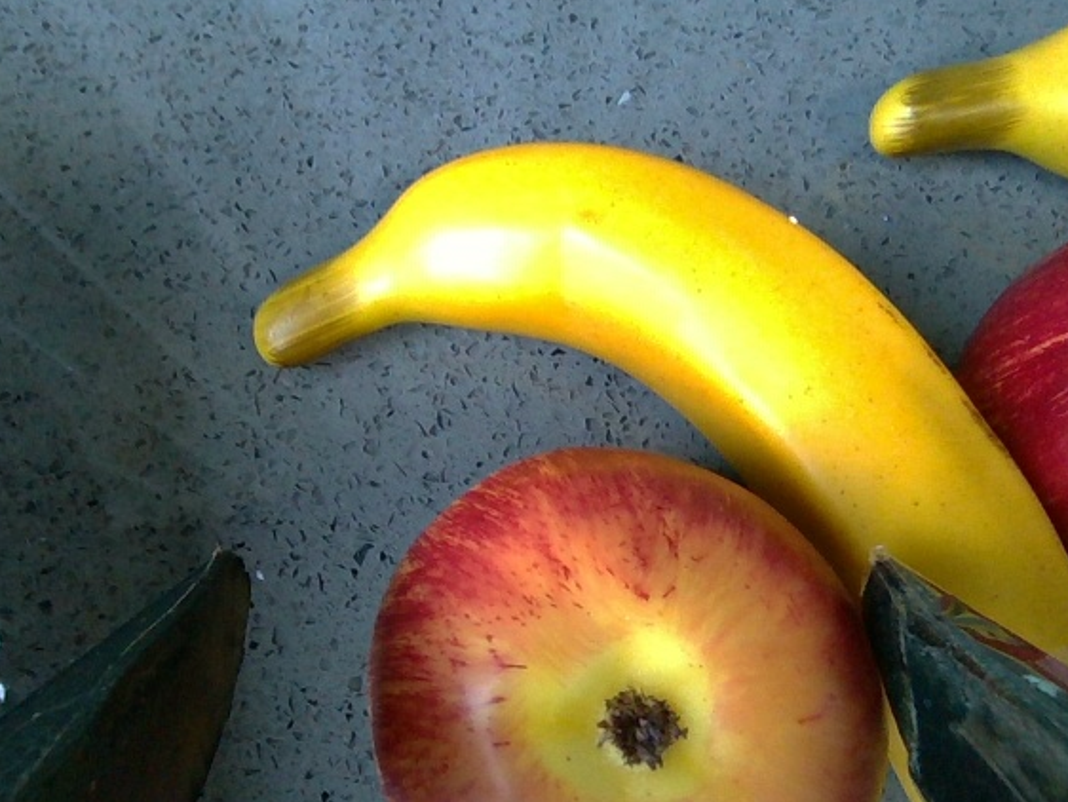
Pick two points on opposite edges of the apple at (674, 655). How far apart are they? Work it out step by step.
Physical size ≈ 6.2 cm
Opposite edges: (371, 655), (871, 655)
Size in pixels = 871 - 371 = 500 px
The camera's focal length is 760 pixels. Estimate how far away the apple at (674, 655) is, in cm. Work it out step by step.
Depth = focal length * physical size / size in pixels = 760 * 6.2 / 500 = 9.4 cm
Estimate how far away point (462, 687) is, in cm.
8.8
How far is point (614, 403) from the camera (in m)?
0.164
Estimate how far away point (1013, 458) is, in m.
0.129
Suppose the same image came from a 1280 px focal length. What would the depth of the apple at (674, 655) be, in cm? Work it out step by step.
Depth = focal length * physical size / size in pixels = 1280 * 6.2 / 500 = 15.9 cm
